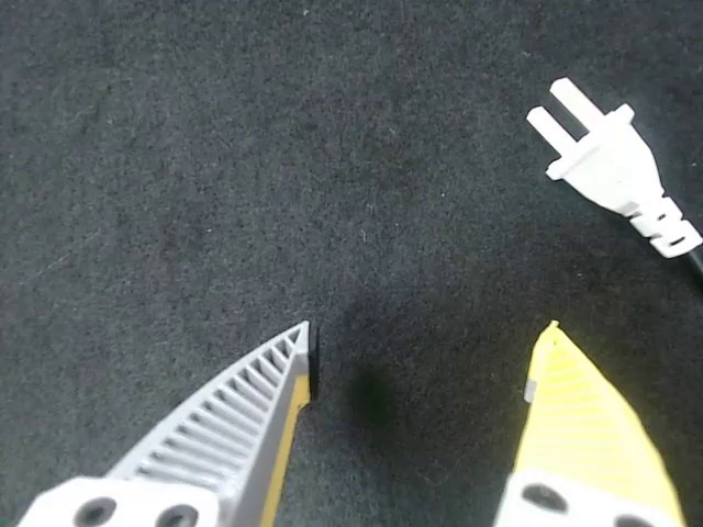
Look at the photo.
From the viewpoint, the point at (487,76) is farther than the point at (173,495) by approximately 3.0 inches.
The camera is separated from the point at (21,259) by 6.0 inches.
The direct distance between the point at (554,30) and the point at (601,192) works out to 2.1 inches.
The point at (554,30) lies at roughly 5.8 inches from the camera.
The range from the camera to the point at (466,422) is 5.2 inches.
